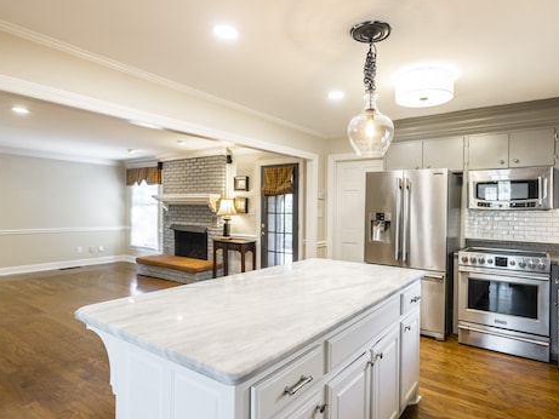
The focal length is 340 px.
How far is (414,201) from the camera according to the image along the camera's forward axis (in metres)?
3.58

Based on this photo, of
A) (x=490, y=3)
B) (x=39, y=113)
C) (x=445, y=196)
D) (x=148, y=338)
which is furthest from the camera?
(x=39, y=113)

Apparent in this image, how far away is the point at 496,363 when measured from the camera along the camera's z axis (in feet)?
9.29

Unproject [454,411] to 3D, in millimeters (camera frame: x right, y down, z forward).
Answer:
(1216, 1402, 2186)

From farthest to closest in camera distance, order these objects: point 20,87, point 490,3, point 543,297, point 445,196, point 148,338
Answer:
1. point 445,196
2. point 543,297
3. point 20,87
4. point 490,3
5. point 148,338

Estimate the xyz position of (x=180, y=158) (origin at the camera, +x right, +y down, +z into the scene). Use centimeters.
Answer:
(-200, -106, 734)

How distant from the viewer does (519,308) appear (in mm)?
2962

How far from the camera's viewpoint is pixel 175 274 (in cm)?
646

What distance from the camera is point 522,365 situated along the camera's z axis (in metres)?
2.78

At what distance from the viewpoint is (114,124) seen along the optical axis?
4.96 meters

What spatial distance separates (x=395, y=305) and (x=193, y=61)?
89.2 inches

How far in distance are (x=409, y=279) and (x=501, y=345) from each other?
1.88 m

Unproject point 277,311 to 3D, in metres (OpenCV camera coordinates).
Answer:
(0.00, 0.45, 1.50)

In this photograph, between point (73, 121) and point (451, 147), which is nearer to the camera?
point (451, 147)

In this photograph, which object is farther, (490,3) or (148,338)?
(490,3)

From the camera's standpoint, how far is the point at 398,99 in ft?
8.51

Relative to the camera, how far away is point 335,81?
2876 mm

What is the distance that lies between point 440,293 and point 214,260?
3.96 m

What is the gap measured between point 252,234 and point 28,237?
184 inches

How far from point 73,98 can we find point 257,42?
135 cm

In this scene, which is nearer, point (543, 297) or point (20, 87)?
point (20, 87)

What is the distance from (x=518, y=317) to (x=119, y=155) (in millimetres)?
7916

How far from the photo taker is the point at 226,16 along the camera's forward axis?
2008 mm
